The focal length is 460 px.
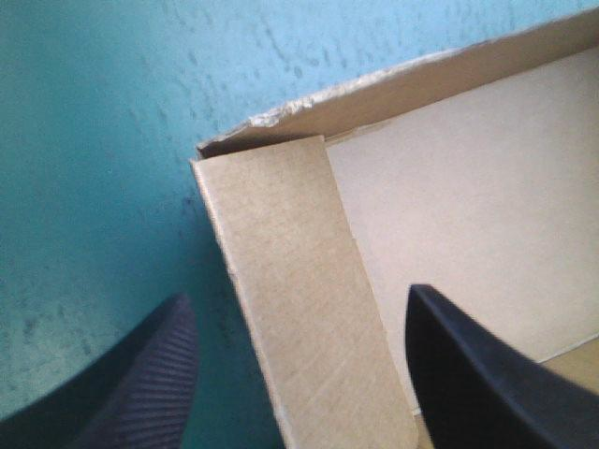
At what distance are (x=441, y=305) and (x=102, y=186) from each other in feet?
0.712

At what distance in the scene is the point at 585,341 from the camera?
29.4cm

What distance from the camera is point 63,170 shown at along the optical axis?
26.2 centimetres

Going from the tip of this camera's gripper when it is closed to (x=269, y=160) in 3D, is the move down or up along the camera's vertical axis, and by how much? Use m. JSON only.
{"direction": "up", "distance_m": 0.050}

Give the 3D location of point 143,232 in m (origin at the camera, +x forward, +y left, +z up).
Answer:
(0.267, 0.088, -0.018)

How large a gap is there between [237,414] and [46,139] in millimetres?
191

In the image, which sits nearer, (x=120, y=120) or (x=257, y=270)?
(x=257, y=270)

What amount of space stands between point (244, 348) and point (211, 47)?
17.8cm

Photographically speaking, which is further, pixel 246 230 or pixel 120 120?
pixel 120 120

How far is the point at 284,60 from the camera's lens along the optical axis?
0.903ft

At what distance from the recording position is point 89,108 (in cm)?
26.3

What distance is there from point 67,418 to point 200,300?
207 millimetres

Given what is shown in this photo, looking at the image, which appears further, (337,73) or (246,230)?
(337,73)

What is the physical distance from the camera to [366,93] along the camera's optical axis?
190mm

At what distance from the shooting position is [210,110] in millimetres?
271

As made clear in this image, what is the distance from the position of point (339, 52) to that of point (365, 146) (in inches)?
2.30

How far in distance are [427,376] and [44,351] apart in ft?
0.772

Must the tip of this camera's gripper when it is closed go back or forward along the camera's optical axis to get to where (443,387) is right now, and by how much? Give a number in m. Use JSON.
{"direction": "back", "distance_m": 0.026}

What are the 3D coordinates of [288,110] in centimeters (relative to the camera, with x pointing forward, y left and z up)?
(17.6, 0.3, 3.5)

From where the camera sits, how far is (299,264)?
204 mm

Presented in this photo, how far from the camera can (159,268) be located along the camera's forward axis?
10.54 inches

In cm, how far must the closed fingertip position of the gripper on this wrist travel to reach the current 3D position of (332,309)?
10.5

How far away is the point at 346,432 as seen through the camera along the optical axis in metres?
0.198

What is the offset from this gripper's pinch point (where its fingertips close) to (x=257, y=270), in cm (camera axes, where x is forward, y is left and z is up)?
(5.5, 1.6, 0.5)

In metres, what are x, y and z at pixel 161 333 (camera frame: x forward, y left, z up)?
(0.094, 0.027, -0.027)
